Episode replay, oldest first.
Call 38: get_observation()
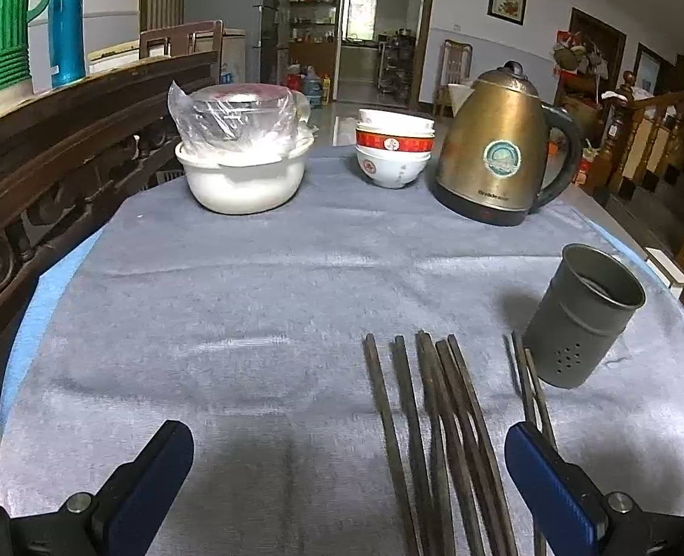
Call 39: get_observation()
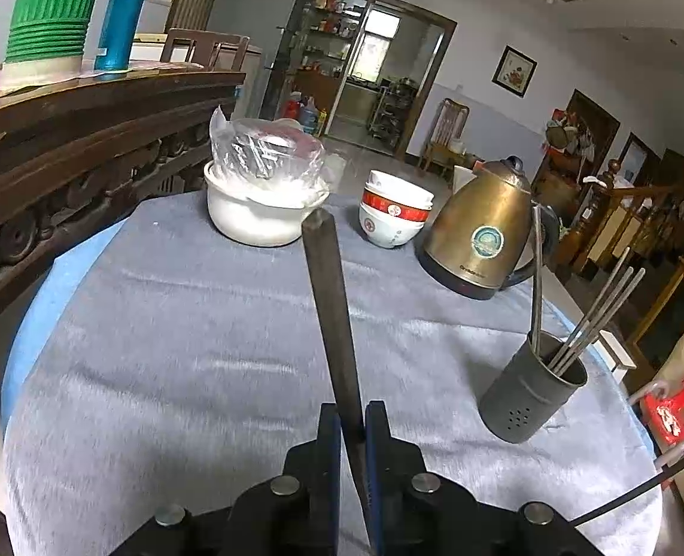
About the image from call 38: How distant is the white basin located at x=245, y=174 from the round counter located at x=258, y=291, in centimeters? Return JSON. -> {"result_cm": 15.3}
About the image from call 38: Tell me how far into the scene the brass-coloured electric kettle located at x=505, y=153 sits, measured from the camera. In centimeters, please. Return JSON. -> {"result_cm": 43.6}
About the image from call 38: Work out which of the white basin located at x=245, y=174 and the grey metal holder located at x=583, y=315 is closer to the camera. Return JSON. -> {"result": "grey metal holder"}
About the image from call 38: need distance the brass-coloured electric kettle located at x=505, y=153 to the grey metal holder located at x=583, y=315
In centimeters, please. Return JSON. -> {"result_cm": 28.6}
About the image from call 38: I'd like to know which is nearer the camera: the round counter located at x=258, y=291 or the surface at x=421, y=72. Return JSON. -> {"result": "round counter located at x=258, y=291"}
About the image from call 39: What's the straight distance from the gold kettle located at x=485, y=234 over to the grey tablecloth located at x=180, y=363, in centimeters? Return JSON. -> {"result_cm": 45.5}
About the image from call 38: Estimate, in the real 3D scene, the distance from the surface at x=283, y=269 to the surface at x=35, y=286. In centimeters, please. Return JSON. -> {"result_cm": 30.4}
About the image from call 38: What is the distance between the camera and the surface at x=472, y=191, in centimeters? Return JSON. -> {"result_cm": 47.9}
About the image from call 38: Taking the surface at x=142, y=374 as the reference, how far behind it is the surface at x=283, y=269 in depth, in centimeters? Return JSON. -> {"result_cm": 11.9}
